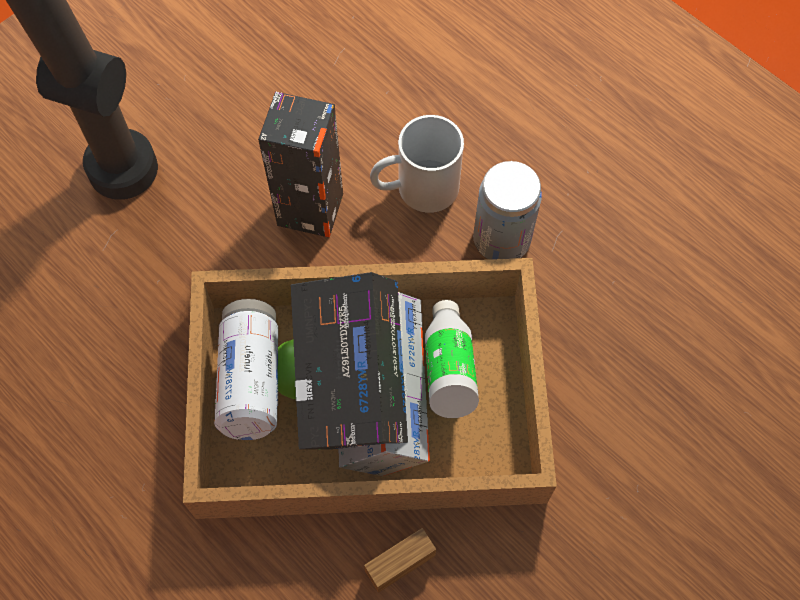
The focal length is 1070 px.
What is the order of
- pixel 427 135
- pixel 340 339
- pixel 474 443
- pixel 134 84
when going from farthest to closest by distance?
pixel 134 84 > pixel 427 135 > pixel 474 443 > pixel 340 339

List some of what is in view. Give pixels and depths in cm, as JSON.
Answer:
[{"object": "block", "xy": [400, 560], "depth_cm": 110.3}, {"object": "jar", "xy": [507, 210], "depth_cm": 116.7}]

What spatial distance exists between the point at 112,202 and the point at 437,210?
39.8 centimetres

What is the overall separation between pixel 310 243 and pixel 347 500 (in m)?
0.334

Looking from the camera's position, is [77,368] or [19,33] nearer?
[77,368]

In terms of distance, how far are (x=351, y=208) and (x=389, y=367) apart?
0.945 feet

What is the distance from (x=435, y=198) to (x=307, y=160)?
0.656 ft

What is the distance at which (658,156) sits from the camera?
134.3 centimetres

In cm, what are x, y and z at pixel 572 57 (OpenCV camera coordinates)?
(22.5, -31.7, 140.4)

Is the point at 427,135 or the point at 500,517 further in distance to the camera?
the point at 427,135

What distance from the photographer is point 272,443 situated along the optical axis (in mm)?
1188

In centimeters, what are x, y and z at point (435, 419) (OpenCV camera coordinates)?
(4.0, 13.3, 120.0)

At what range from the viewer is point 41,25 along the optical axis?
3.351ft

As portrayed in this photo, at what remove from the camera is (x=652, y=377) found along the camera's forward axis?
1.223 meters

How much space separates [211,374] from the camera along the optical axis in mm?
1216

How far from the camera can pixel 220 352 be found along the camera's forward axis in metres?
1.132

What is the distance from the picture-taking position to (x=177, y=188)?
1.324m

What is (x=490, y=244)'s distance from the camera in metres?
1.243
